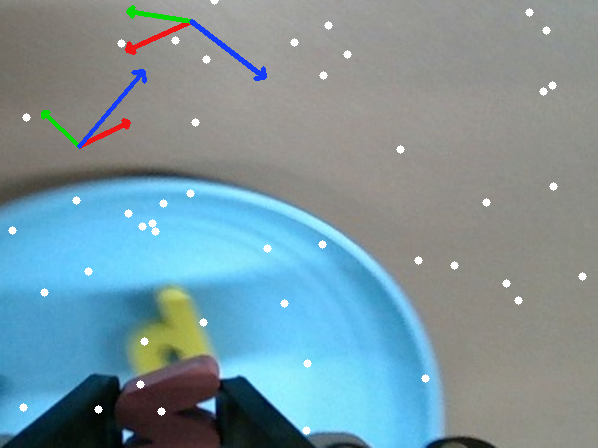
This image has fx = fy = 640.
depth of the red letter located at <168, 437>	145 millimetres
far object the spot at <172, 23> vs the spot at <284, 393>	the spot at <284, 393>
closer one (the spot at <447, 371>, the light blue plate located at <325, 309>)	the light blue plate located at <325, 309>
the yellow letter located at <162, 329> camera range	196 millimetres
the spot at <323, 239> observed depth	194 millimetres
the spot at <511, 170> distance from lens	234 millimetres
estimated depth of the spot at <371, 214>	220 millimetres
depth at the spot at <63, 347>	193 millimetres
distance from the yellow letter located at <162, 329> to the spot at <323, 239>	56 millimetres
